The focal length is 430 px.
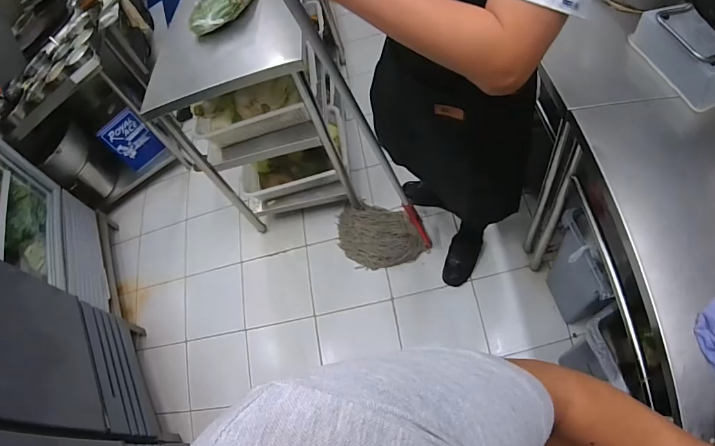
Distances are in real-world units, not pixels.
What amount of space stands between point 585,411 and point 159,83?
1287 millimetres

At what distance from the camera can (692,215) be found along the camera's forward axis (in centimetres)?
60.8

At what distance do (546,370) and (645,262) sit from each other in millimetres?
436

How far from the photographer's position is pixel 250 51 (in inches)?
42.30

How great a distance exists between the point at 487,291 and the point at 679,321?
991mm

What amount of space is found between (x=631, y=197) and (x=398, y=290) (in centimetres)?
102.3

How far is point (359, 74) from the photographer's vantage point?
2.220 metres

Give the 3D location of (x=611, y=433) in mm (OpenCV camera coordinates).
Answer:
(214, 174, 278)

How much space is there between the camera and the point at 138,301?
6.089ft

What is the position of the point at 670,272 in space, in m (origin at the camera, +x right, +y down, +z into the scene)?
(0.534, 0.073, 0.578)

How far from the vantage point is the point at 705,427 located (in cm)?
44.2

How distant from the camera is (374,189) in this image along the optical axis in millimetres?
1823

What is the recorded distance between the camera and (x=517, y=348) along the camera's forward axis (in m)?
1.363

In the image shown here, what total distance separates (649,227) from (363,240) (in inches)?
45.28

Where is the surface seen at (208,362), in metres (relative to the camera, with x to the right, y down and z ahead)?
(-0.641, 0.581, 1.651)

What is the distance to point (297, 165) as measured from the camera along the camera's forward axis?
1.592 metres

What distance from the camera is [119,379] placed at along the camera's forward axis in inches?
51.14
